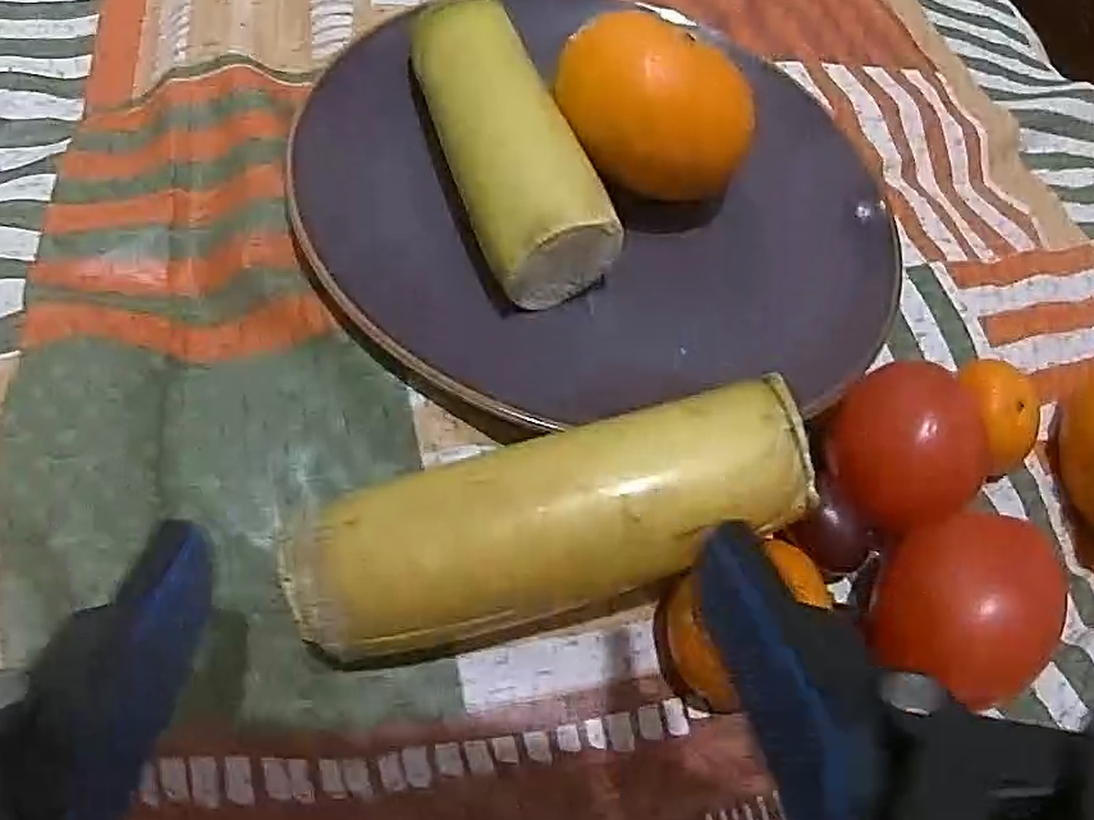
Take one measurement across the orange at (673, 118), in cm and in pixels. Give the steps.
Actual size ≈ 6.1 cm
Edges: (559, 59), (743, 155)
Apparent size = sqrt((743 - 559)^2 + (155 - 59)^2) = 208 px
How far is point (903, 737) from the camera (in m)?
0.06
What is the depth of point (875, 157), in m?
0.27
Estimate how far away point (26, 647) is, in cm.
14.1
